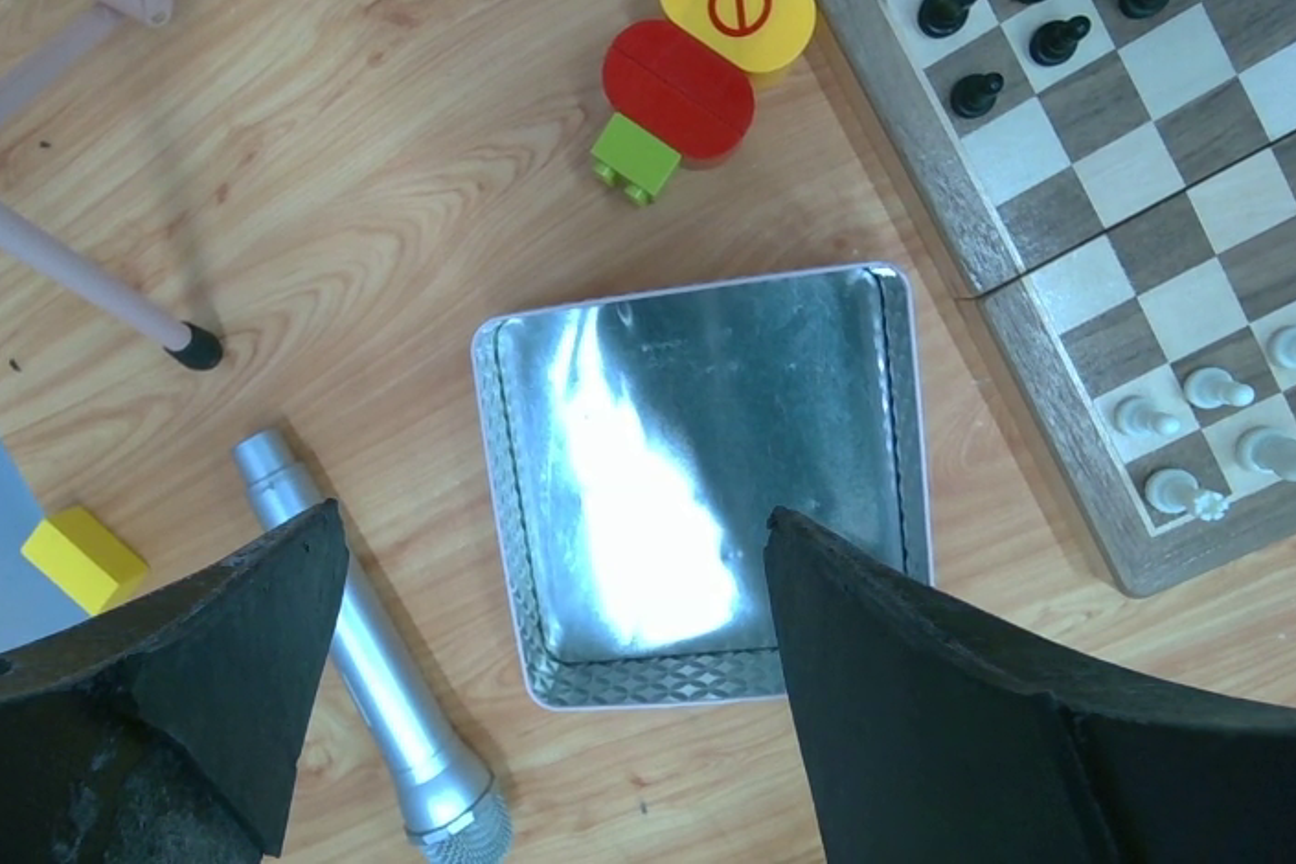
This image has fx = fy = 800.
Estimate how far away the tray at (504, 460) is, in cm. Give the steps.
True size ≈ 17.9 cm
Opposite edges: (686, 287), (742, 701)
Size in pixels = √((742 - 686)² + (701 - 287)²) = 418 px
Depth = focal length × true size / size in pixels = 800 × 17.9 / 418 = 34.3 cm
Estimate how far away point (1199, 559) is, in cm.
31.9
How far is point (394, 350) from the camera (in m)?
0.376
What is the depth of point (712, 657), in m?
0.371
